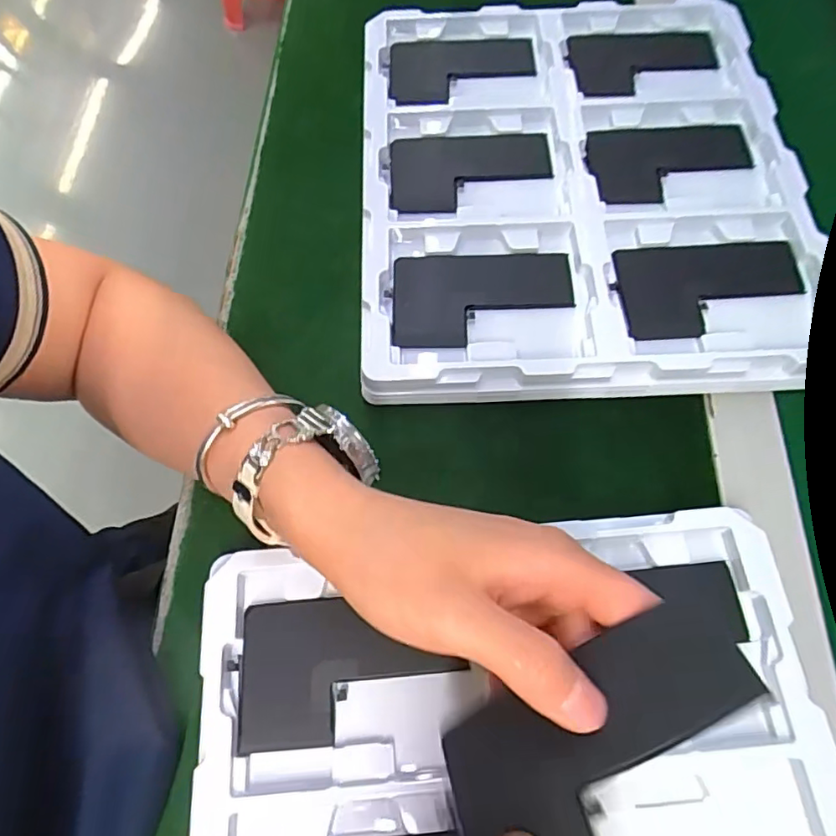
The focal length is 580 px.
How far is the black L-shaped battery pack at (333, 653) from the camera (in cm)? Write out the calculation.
Endpoints: (239, 691), (469, 665)
True size ≈ 11.0 cm
Apparent size = √((469 - 239)² + (691 - 665)²) = 231 px
Depth = focal length · true size / apparent size = 580 · 11.0 / 231 = 27.6 cm
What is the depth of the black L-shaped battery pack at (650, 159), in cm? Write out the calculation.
Endpoints: (588, 169), (752, 161)
True size ≈ 10.7 cm
Apparent size = √((752 - 588)² + (169 - 161)²) = 164 px
Depth = focal length · true size / apparent size = 580 · 10.7 / 164 = 37.8 cm
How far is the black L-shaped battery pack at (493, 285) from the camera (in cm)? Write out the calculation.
Endpoints: (392, 303), (573, 298)
True size ≈ 10.8 cm
Apparent size = √((573 - 392)² + (303 - 298)²) = 181 px
Depth = focal length · true size / apparent size = 580 · 10.8 / 181 = 34.6 cm
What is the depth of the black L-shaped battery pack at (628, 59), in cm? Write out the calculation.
Endpoints: (569, 65), (717, 59)
True size ≈ 10.6 cm
Apparent size = √((717 - 569)² + (65 - 59)²) = 148 px
Depth = focal length · true size / apparent size = 580 · 10.6 / 148 = 41.5 cm
